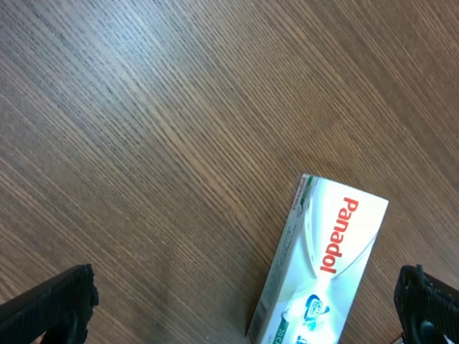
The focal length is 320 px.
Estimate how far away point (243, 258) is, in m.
0.21
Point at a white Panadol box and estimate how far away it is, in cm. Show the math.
Position in the image: (335, 217)
Opposite edges: (275, 255), (357, 284)
Size in pixels = √((357 - 275)² + (284 - 255)²) = 87 px
True size ≈ 5.4 cm
Depth = focal length × true size / size in pixels = 320 × 5.4 / 87 = 19.9 cm
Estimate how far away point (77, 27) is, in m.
0.18
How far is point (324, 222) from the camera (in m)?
0.19
